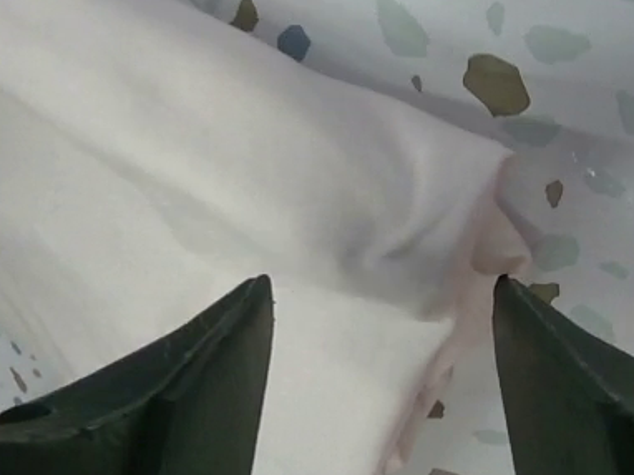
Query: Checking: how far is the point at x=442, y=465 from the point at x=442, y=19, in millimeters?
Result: 172 millimeters
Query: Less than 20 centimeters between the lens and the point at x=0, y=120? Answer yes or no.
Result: no
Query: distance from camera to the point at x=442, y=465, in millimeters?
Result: 259 millimeters
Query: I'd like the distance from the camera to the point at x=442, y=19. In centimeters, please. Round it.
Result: 18 centimeters
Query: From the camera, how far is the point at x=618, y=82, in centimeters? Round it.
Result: 16 centimeters
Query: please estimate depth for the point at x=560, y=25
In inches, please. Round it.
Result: 6 inches
